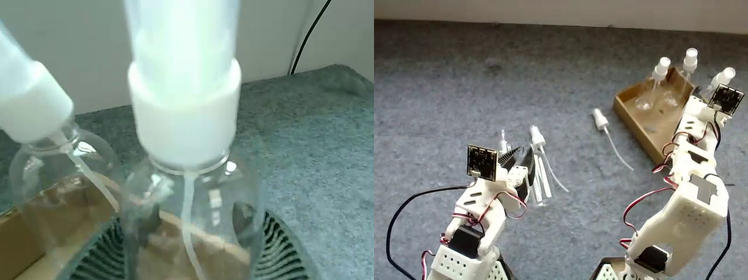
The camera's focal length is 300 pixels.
the spot at pixel 262,89 z-depth	35 centimeters
viewer distance to the spot at pixel 342,197	22 centimeters
the spot at pixel 50,164 or the spot at pixel 248,71 in front	the spot at pixel 50,164
the spot at pixel 344,97 camera range	34 centimeters
measured distance the spot at pixel 342,197 to the spot at pixel 248,71	20 centimeters
the spot at pixel 11,13 distance to camera	25 centimeters
